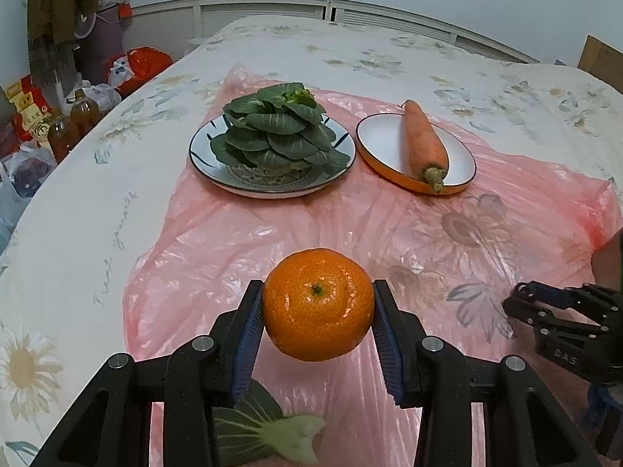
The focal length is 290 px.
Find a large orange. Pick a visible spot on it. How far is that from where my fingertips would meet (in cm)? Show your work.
Where the fingertips would meet: pixel (314, 289), depth ≈ 13.1 cm
Large orange: pixel (317, 294), depth ≈ 9.5 cm
Forward = object depth - fingertip depth = 9.5 - 13.1 = -3.6 cm
Right of the fingertips ≈ 0.1 cm
Down from the fingertips ≈ -0.8 cm
Straight-line distance = √(forward² + right² + down²) = √((-3.6)² + 0.1² + (-0.8)²) = 3.7 cm
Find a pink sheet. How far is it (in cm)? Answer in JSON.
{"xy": [529, 219], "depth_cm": 31.3}
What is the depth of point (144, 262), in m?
0.202
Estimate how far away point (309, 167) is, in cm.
29.6
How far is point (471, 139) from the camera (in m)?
0.427
